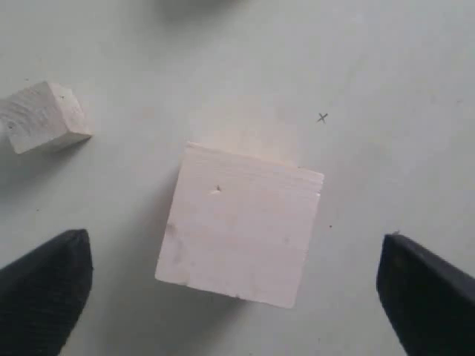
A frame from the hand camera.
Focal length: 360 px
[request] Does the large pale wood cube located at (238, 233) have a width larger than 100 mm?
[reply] Nope.
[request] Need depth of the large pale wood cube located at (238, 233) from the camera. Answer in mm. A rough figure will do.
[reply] 203
